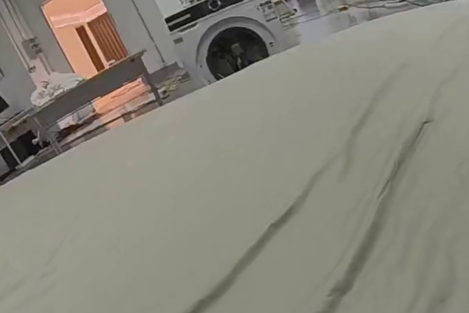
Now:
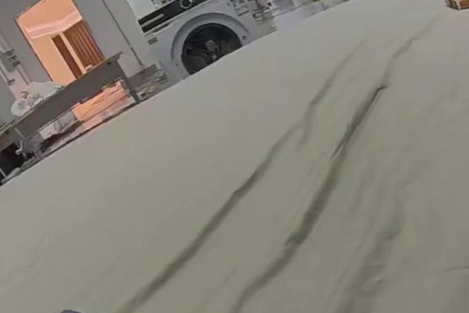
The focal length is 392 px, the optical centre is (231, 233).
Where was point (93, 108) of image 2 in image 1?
[112, 101]
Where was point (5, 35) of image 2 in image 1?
[29, 22]
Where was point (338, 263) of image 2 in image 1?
out of view
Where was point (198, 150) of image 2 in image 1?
[228, 168]
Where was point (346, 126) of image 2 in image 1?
[391, 163]
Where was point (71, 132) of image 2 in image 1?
[88, 123]
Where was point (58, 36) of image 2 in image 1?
[82, 27]
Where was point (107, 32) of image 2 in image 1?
[132, 27]
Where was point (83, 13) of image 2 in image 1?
[109, 6]
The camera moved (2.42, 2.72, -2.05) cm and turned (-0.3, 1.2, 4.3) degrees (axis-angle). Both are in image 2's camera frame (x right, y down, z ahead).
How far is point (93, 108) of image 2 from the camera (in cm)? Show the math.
Match in image 1: (112, 101)
Lens distortion: too large to triangulate
Estimated depth: about 653.3 cm
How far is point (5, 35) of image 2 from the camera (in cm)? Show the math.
Match in image 1: (29, 22)
Lens distortion: too large to triangulate
Estimated depth: about 587.0 cm
